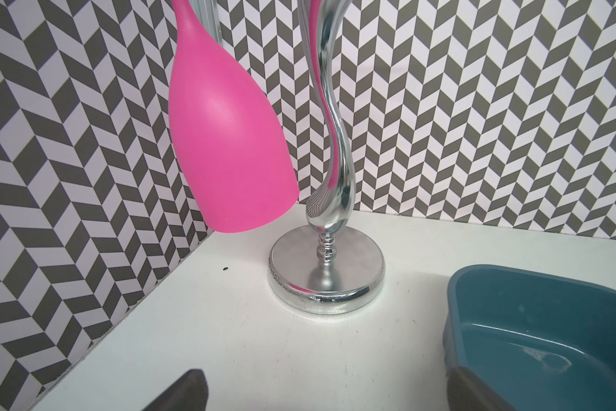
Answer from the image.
### Going by the image alone, is the chrome rack seen at x=326, y=279 on the right or the left of the teal storage box seen at x=555, y=341? Return JSON.
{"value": "left"}

### Would a 10 cm forward shift leave the gripper's fingertips beyond the chrome rack seen at x=326, y=279? Return JSON.
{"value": false}

